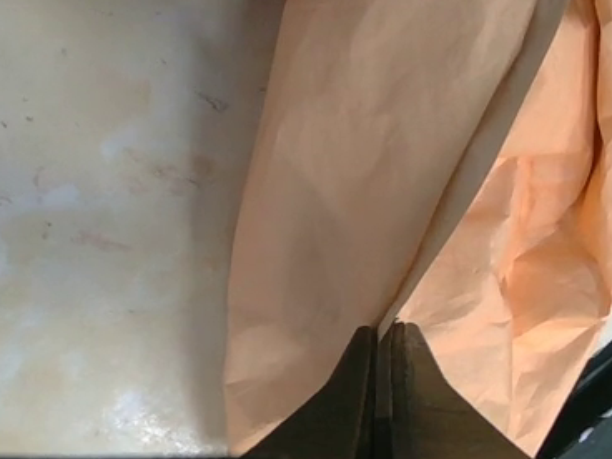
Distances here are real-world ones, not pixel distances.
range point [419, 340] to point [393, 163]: 3.4 centimetres
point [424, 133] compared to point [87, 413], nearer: point [424, 133]
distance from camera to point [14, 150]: 14.4 centimetres
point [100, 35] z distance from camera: 14.0 centimetres
